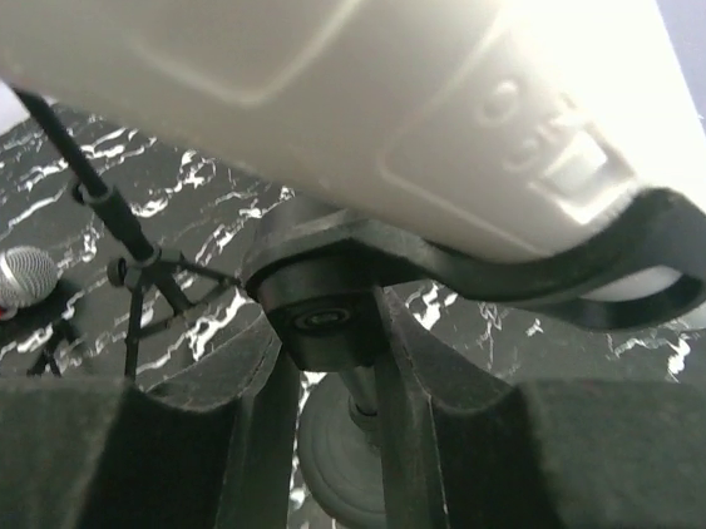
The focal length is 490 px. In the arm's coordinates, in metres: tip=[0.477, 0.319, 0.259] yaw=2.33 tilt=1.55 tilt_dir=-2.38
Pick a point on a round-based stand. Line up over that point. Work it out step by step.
Round-based stand: at (340, 463)
Spot straight below the gripper: (367, 478)
Error right in the image ≈ -0.018 m
Error up in the image ≈ 0.010 m
Image right, in the arm's axes = (cos(yaw), sin(yaw)) = (cos(2.33), sin(2.33)) = (-0.688, 0.725)
Image up, in the arm's axes = (-sin(yaw), cos(yaw)) = (-0.725, -0.688)
Move = error right × image right + error up × image up = -0.018 × (-0.688, 0.725) + 0.010 × (-0.725, -0.688) = (0.005, -0.020) m
New position = tip + move = (0.477, 0.319) + (0.005, -0.020) = (0.482, 0.299) m
Distance to move = √(0.005² + (-0.020)²) = 0.021 m
Already lined up (within 0.02 m)? 0.021 ≥ 0.02, so no
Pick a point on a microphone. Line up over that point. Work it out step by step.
Microphone: at (20, 278)
Spot straight below the gripper: (367, 478)
Error right in the image ≈ -0.280 m
Error up in the image ≈ 0.145 m
Image right, in the arm's axes = (cos(yaw), sin(yaw)) = (cos(2.33), sin(2.33)) = (-0.688, 0.725)
Image up, in the arm's axes = (-sin(yaw), cos(yaw)) = (-0.725, -0.688)
Move = error right × image right + error up × image up = -0.280 × (-0.688, 0.725) + 0.145 × (-0.725, -0.688) = (0.088, -0.303) m
New position = tip + move = (0.477, 0.319) + (0.088, -0.303) = (0.565, 0.016) m
Distance to move = √(0.088² + (-0.303)²) = 0.316 m
Already lined up (within 0.02 m)? 0.316 ≥ 0.02, so no
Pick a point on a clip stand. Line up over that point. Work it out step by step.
Clip stand: at (151, 266)
Spot straight below the gripper: (367, 478)
Error right in the image ≈ -0.139 m
Error up in the image ≈ 0.113 m
Image right, in the arm's axes = (cos(yaw), sin(yaw)) = (cos(2.33), sin(2.33)) = (-0.688, 0.725)
Image up, in the arm's axes = (-sin(yaw), cos(yaw)) = (-0.725, -0.688)
Move = error right × image right + error up × image up = -0.139 × (-0.688, 0.725) + 0.113 × (-0.725, -0.688) = (0.014, -0.179) m
New position = tip + move = (0.477, 0.319) + (0.014, -0.179) = (0.491, 0.140) m
Distance to move = √(0.014² + (-0.179)²) = 0.180 m
Already lined up (within 0.02 m)? 0.180 ≥ 0.02, so no
